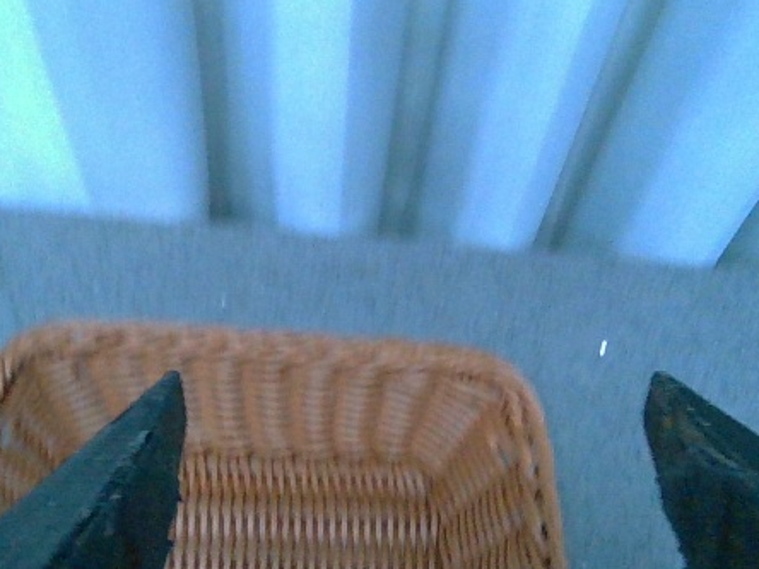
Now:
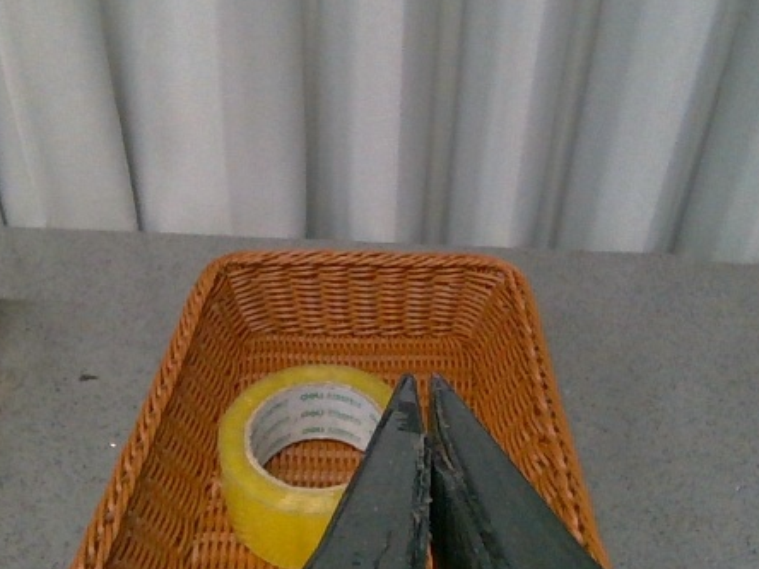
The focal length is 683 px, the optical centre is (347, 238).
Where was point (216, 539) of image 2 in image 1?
out of view
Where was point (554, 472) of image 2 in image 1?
out of view
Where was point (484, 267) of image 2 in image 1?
[470, 376]
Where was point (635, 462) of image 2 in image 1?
out of view
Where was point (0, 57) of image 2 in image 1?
out of view
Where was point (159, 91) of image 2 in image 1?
out of view
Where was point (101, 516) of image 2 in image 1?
out of view
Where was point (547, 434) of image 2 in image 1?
out of view
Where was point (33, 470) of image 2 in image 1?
out of view
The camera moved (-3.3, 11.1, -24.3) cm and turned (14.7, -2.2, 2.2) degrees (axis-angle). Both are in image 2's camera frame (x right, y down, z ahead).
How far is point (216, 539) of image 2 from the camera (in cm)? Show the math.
Same point in image 1: out of view, so can't triangulate
Depth by eye ~ 37.9 cm
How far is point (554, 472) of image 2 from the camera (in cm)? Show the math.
Same point in image 1: out of view, so can't triangulate
Depth by eye ~ 35.9 cm
